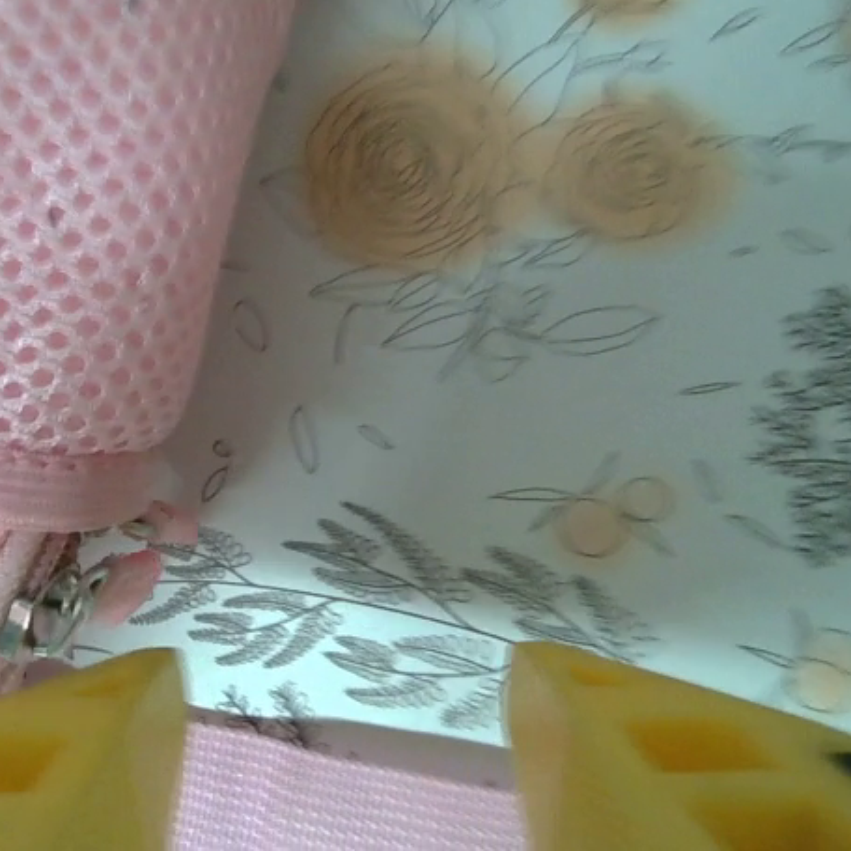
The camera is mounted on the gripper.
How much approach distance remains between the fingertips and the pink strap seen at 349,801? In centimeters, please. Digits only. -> 2.2
